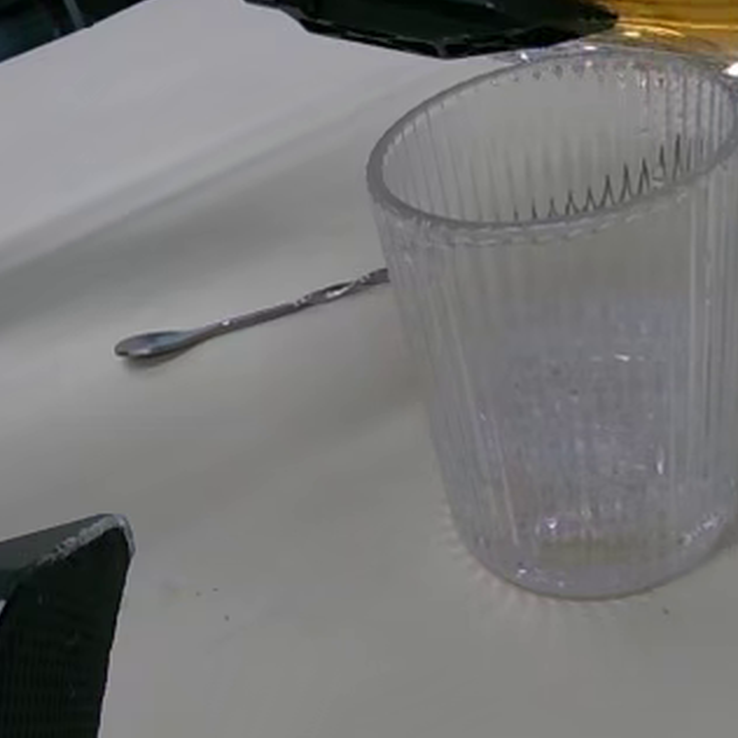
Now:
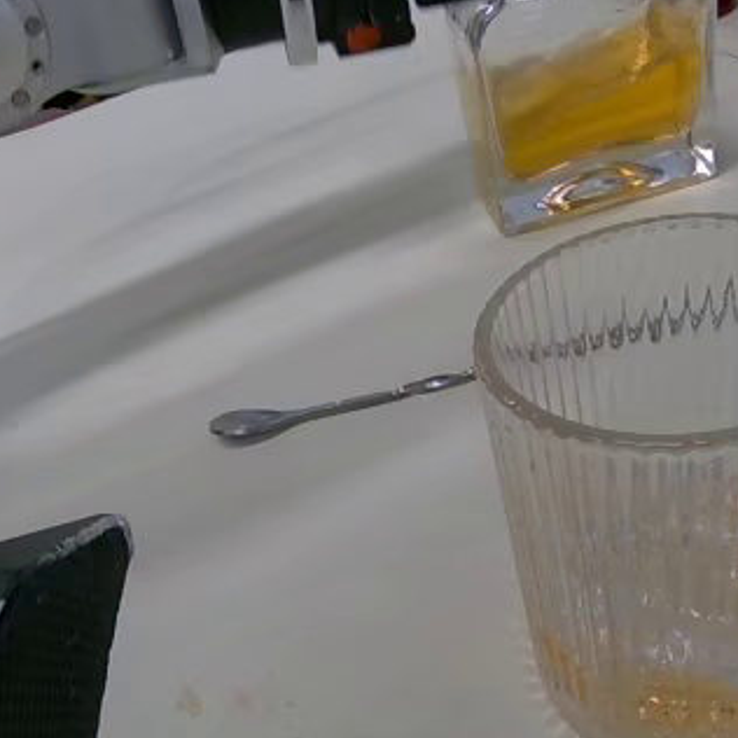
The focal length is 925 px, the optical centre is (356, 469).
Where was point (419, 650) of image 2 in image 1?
[339, 525]
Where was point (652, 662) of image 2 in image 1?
[560, 480]
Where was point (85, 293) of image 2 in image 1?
out of view
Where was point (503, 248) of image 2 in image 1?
hidden
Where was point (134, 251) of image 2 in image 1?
[24, 202]
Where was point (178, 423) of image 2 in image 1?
[83, 353]
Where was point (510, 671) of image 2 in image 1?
[429, 533]
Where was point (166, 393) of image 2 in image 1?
[69, 327]
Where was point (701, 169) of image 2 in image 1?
hidden
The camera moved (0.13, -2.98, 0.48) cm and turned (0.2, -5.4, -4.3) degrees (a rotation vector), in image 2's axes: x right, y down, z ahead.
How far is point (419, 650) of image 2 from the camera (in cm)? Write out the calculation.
In image 1: (339, 525)
Lens distortion: small
Without the rotation = (339, 525) rotated by (-0.2, 5.4, 4.3) degrees = (422, 530)
Disparity in y = 530 - 650 = -120 px
Pixels from centre = 530 - 469 = 61 px
Depth = (focal length * move down - pixels from centre * move ahead) / disparity = (925 * (-2.98) - 61 * 0.48) / (-120) = (-2756.5 - 29.28) / (-120) = -2785.78 / (-120) = 23.2 cm
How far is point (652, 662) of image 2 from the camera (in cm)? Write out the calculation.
In image 1: (560, 480)
Lens distortion: small
Without the rotation = (560, 480) rotated by (-0.2, 5.4, 4.3) degrees = (652, 503)
Disparity in y = 503 - 662 = -159 px
Pixels from centre = 503 - 469 = 34 px
Depth = (focal length * move down - pixels from centre * move ahead) / disparity = (925 * (-2.98) - 34 * 0.48) / (-159) = (-2756.5 - 16.32) / (-159) = -2772.82 / (-159) = 17.4 cm
